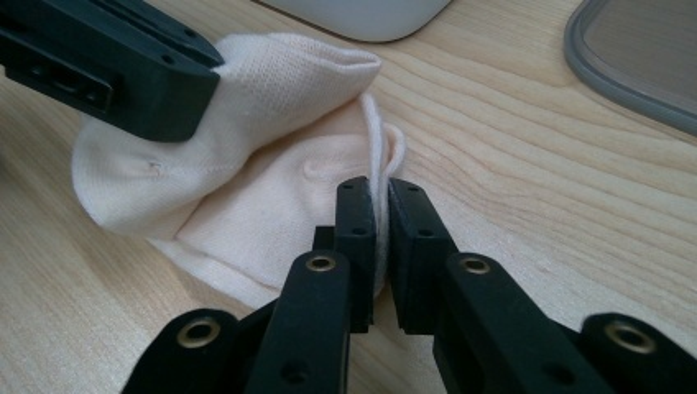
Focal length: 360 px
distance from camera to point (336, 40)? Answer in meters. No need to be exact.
approx. 0.17m
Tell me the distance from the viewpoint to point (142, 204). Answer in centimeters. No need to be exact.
approx. 9cm
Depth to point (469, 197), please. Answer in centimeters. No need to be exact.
approx. 12cm
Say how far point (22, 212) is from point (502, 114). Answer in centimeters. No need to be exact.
approx. 18cm
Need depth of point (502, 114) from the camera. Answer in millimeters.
approx. 138mm
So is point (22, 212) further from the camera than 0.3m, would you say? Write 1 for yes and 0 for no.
0
